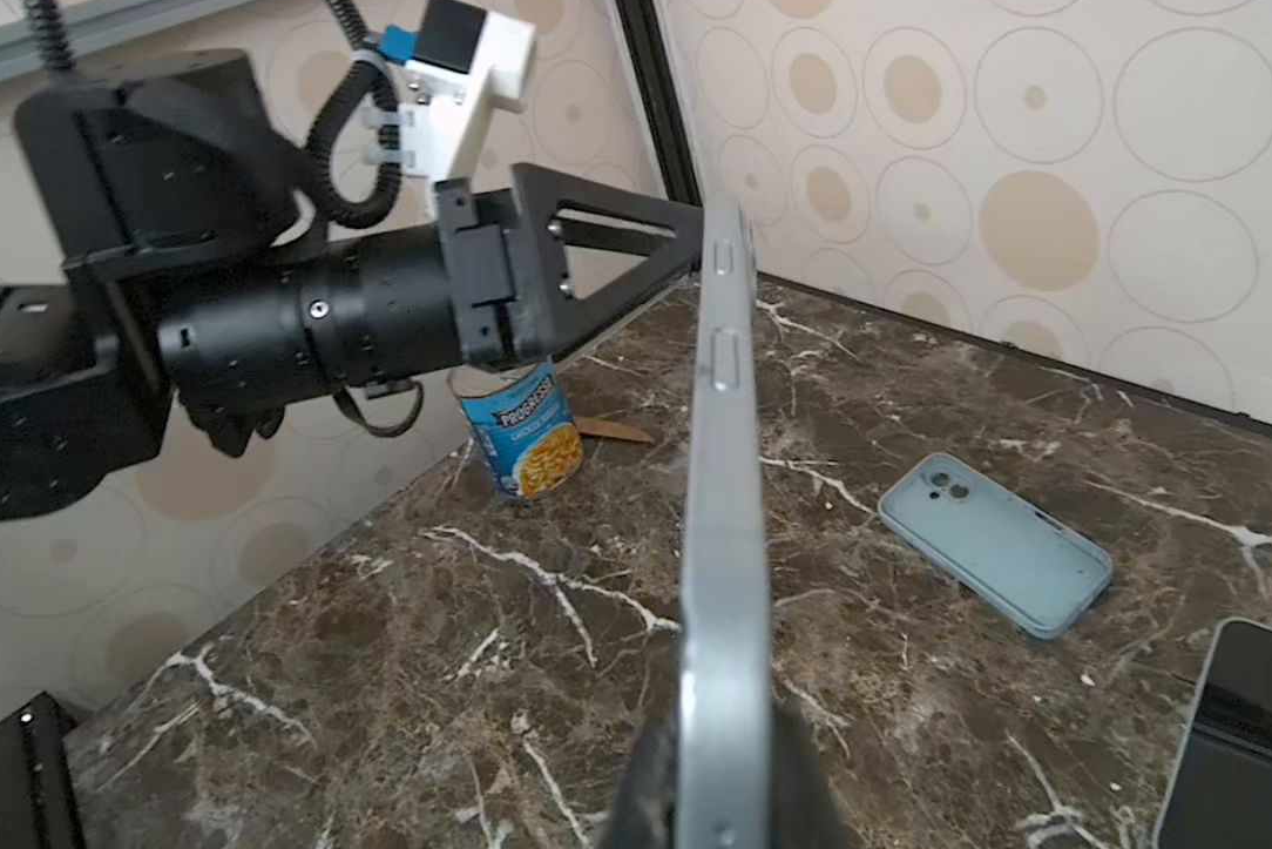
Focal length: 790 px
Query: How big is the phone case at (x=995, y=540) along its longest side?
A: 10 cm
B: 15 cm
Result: B: 15 cm
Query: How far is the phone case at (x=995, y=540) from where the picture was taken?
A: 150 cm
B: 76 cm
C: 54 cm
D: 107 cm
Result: C: 54 cm
